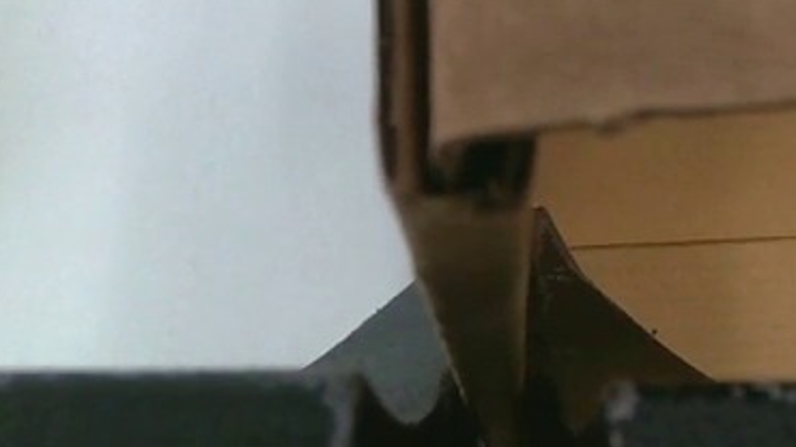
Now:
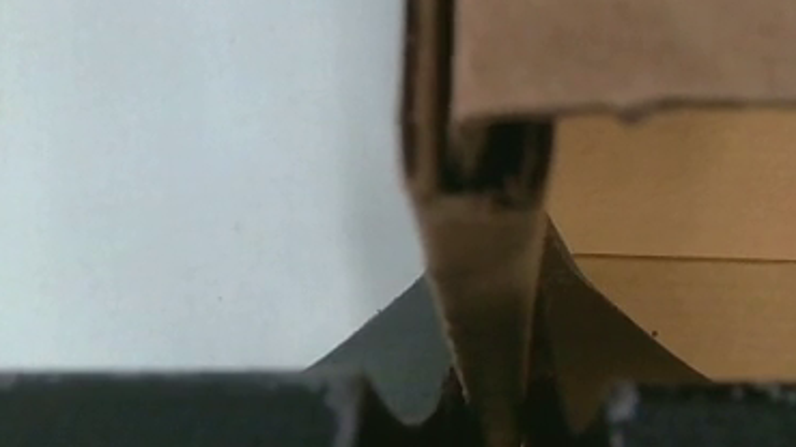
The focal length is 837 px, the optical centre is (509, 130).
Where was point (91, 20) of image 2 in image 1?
[96, 79]
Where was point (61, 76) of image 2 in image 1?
[62, 126]
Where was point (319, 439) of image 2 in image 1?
on the gripper
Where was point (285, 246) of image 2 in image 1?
[238, 284]
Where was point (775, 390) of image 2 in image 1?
on the gripper
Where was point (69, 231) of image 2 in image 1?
[46, 263]
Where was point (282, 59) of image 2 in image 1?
[256, 116]
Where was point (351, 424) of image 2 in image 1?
on the gripper
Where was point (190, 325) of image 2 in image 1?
[141, 356]
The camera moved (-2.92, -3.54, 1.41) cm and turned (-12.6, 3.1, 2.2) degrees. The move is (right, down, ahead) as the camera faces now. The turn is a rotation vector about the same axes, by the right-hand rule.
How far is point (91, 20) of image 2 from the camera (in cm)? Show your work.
Same point in image 1: (96, 79)
Lens distortion: small
Corrected for the turn = (96, 79) rotated by (12.6, -3.1, -2.2) degrees = (16, -98)
Disparity in y = -98 − 20 = -118 px
Pixels from centre = -98 − 130 = -228 px
Depth = (focal length × move down − pixels from centre × move ahead) / disparity = (837 × (-3.54) − (-228) × 1.41) / (-118) = (-2962.98 − (-321.48)) / (-118) = -2641.5 / (-118) = 22.4 cm
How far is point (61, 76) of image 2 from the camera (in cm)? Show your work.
Same point in image 1: (62, 126)
Lens distortion: small
Corrected for the turn = (62, 126) rotated by (12.6, -3.1, -2.2) degrees = (-13, -45)
Disparity in y = -45 − 76 = -121 px
Pixels from centre = -45 − 130 = -175 px
Depth = (focal length × move down − pixels from centre × move ahead) / disparity = (837 × (-3.54) − (-175) × 1.41) / (-121) = (-2962.98 − (-246.75)) / (-121) = -2716.23 / (-121) = 22.4 cm
